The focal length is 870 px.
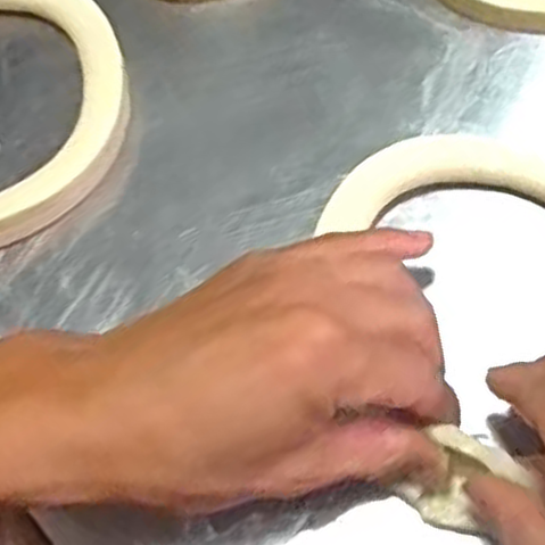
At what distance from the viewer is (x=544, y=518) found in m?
0.278

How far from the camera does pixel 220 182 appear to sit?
16.36 inches

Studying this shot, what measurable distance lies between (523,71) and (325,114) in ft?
0.327

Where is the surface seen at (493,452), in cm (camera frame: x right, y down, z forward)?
(8.0, 6.5, 31.4)

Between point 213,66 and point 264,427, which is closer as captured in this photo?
point 264,427

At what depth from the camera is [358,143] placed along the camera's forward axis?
410mm

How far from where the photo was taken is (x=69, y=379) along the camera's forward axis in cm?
29.5

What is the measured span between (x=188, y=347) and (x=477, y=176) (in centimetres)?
16.4

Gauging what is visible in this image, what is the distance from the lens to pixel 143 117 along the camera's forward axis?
1.425ft

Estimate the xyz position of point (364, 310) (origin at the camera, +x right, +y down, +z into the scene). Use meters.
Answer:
(0.032, 0.013, 0.298)

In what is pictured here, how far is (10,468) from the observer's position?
28.9 cm

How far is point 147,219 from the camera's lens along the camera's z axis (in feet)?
1.352

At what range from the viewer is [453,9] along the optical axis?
1.427 ft

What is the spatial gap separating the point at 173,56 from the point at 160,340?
8.07 inches

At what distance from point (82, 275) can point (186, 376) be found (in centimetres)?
14.0

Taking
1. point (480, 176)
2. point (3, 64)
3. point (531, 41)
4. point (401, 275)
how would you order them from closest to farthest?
point (401, 275)
point (480, 176)
point (531, 41)
point (3, 64)

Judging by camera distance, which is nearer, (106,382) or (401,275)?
(106,382)

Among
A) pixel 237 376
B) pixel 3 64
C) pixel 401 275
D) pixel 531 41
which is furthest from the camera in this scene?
pixel 3 64

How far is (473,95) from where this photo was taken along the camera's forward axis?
1.353 feet

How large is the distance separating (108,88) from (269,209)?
103 mm

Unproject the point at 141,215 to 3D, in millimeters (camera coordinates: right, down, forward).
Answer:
(-59, -27, 413)

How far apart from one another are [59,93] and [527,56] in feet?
0.761

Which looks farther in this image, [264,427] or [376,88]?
[376,88]
